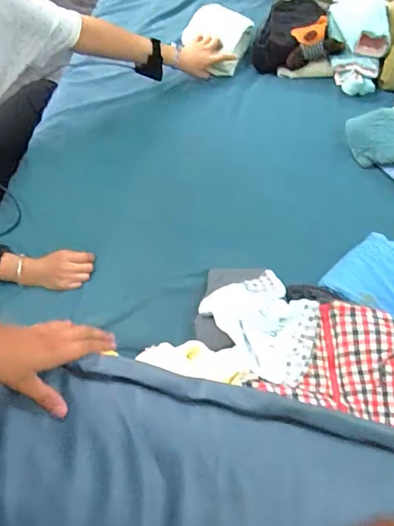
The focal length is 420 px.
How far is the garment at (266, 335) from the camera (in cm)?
72.1
